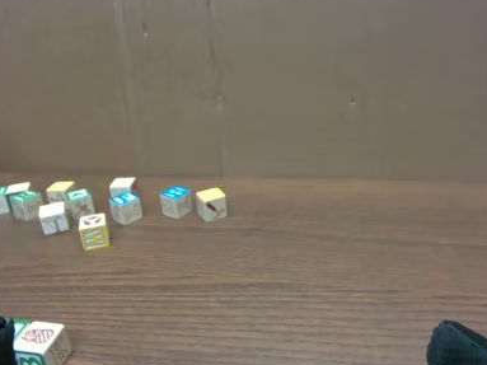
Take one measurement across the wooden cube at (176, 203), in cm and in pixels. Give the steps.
Physical size ≈ 4.2 cm
Edges: (176, 186), (176, 218)
Size in the image = 218 - 186 = 32 px
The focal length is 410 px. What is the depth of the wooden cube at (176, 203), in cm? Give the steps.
Distance from the camera = focal length × physical size / size in the image = 410 × 4.2 / 32 = 53.8 cm
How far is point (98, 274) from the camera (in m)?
0.443
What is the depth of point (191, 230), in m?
0.511
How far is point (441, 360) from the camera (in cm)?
9.0
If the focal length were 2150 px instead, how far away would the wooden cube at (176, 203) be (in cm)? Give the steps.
Distance from the camera = focal length × physical size / size in the image = 2150 × 4.2 / 32 = 282.2 cm
